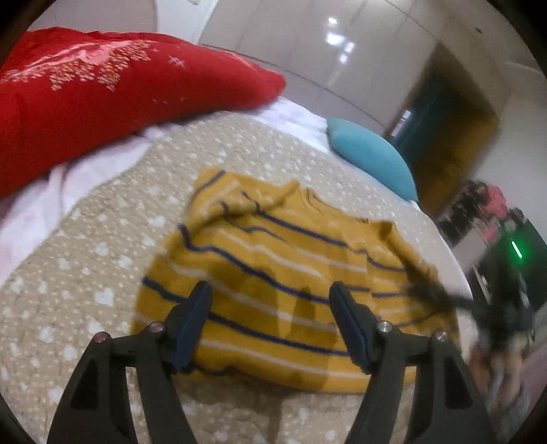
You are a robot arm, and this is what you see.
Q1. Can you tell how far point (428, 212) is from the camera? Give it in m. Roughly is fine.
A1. Seen from the camera, point (428, 212) lies at a depth of 2.30m.

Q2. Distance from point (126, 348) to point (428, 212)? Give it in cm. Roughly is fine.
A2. The 3D distance between point (428, 212) and point (126, 348) comes to 317cm.

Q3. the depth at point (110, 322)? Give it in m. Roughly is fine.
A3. In this image, the depth of point (110, 322) is roughly 0.11m.

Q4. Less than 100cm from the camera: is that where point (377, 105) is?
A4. nope

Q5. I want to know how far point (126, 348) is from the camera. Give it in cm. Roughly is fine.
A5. Along the camera's viewing axis, point (126, 348) is 6cm out.

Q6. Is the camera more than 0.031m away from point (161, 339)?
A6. yep

